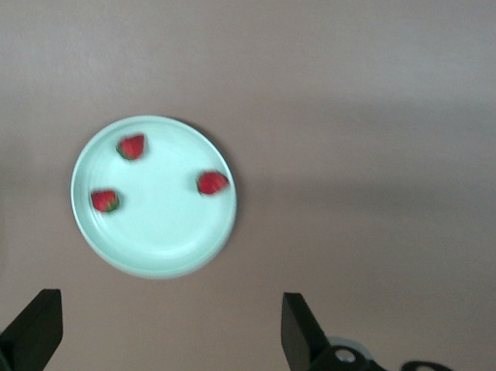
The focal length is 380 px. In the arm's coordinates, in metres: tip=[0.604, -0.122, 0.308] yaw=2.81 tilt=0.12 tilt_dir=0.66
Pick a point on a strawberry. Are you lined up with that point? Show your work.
Strawberry: pixel (210, 182)
Going straight down, the gripper lands at: (203, 180)
Error right in the picture ~ 0.008 m
Error up in the picture ~ -0.002 m
Picture right, in the arm's axes = (cos(yaw), sin(yaw)) = (cos(2.81), sin(2.81)) = (-0.946, 0.326)
Picture up, in the arm's axes = (-sin(yaw), cos(yaw)) = (-0.326, -0.946)
Move = error right * picture right + error up * picture up = 0.008 * (-0.946, 0.326) + (-0.002) * (-0.326, -0.946) = (-0.007, 0.005) m
Target = tip + move = (0.604, -0.122) + (-0.007, 0.005) = (0.597, -0.117) m
Distance to move = sqrt((-0.007)**2 + 0.005**2) = 0.009 m
Lined up (within 0.02 m)? 0.009 < 0.02, so yes
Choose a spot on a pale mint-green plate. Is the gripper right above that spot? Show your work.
Pale mint-green plate: pixel (166, 230)
Going straight down, the gripper lands at: (203, 180)
Error right in the picture ~ -0.050 m
Error up in the picture ~ -0.071 m
Picture right, in the arm's axes = (cos(yaw), sin(yaw)) = (cos(2.81), sin(2.81)) = (-0.946, 0.326)
Picture up, in the arm's axes = (-sin(yaw), cos(yaw)) = (-0.326, -0.946)
Move = error right * picture right + error up * picture up = -0.050 * (-0.946, 0.326) + (-0.071) * (-0.326, -0.946) = (0.070, 0.051) m
Target = tip + move = (0.604, -0.122) + (0.070, 0.051) = (0.674, -0.071) m
Distance to move = sqrt(0.070**2 + 0.051**2) = 0.087 m
Lined up (within 0.02 m)? 0.087 >= 0.02, so no
